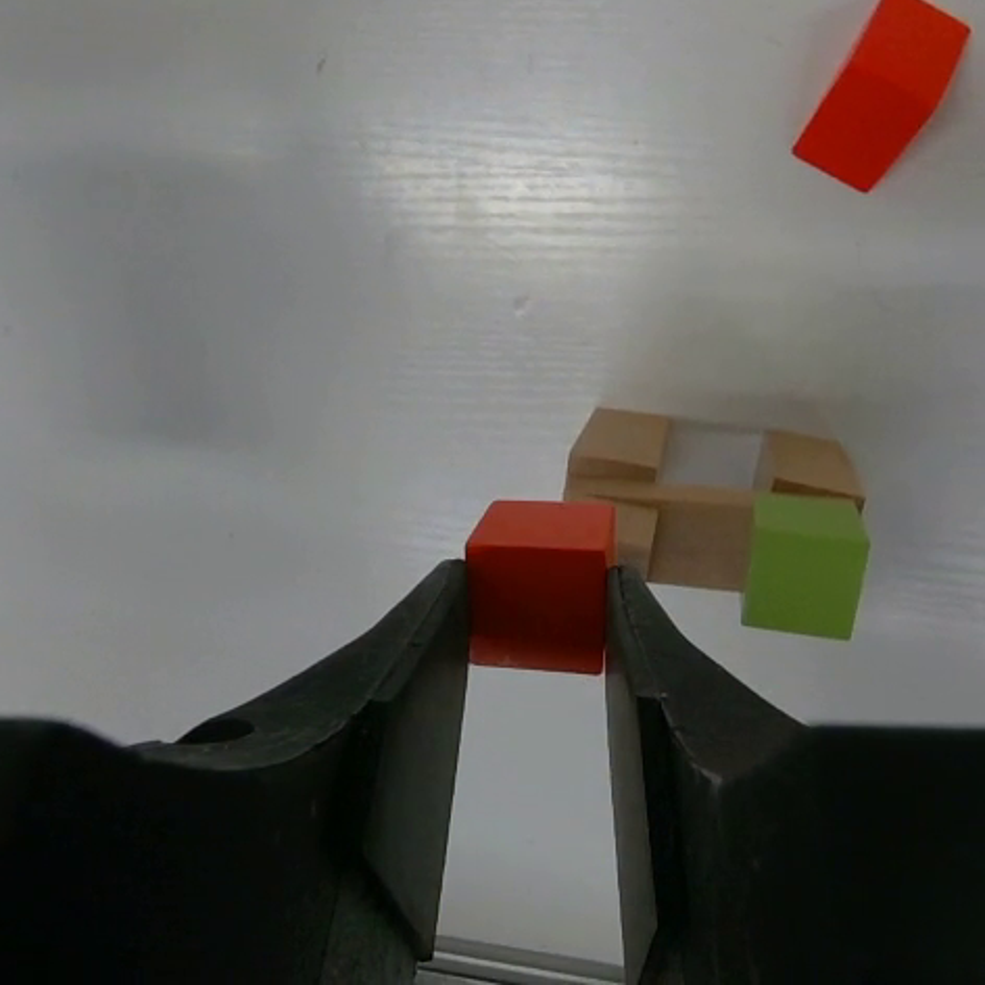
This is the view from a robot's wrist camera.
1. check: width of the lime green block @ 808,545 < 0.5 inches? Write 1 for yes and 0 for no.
0
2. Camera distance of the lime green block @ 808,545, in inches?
About 7.1 inches.
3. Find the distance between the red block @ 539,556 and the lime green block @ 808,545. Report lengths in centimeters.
About 6.9 centimeters.
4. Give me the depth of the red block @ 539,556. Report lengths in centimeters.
About 14.3 centimeters.
